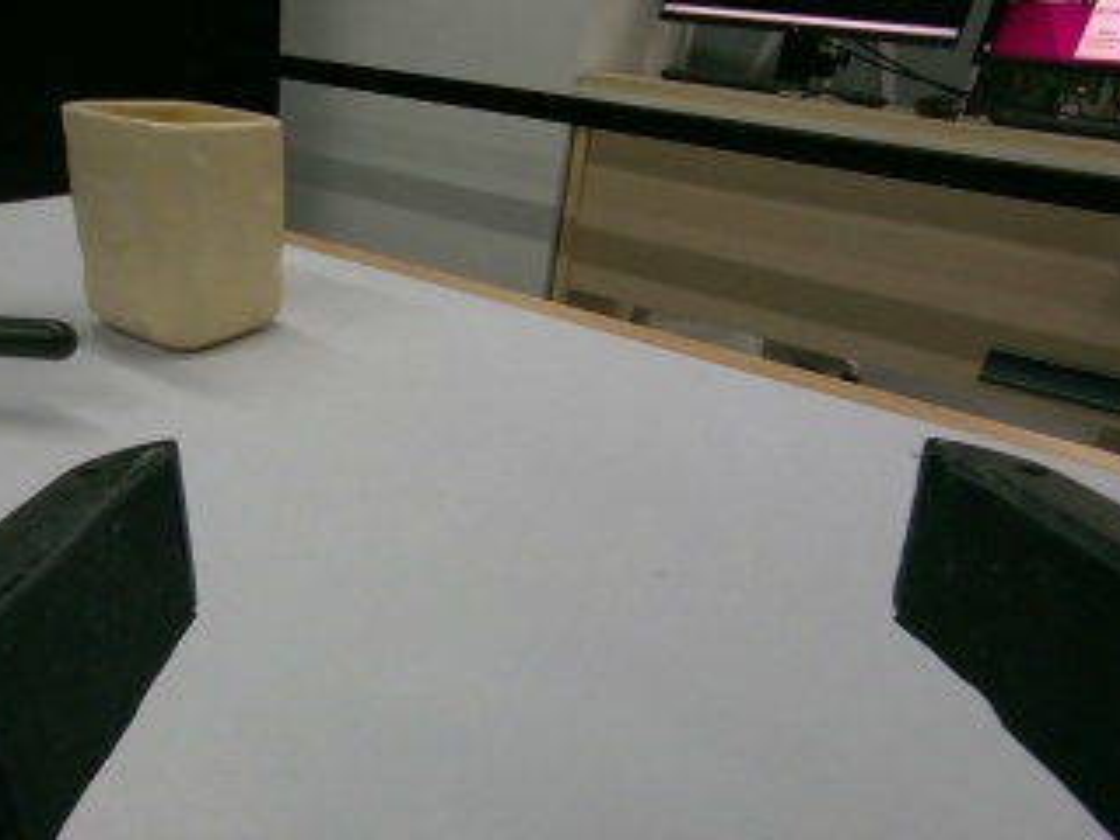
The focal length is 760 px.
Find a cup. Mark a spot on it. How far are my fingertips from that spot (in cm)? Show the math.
Where the fingertips would meet: at (538, 464), depth ≈ 11.2 cm
Cup: at (173, 162), depth ≈ 34.0 cm
Forward = object depth - fingertip depth = 34.0 - 11.2 = 22.8 cm
Right of the fingertips ≈ -14.5 cm
Down from the fingertips ≈ -12.2 cm
Distance = √(forward² + right² + down²) = √(22.8² + (-14.5)² + (-12.2)²) = 29.6 cm
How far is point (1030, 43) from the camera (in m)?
1.410
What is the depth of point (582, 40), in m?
1.404
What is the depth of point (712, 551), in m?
0.279
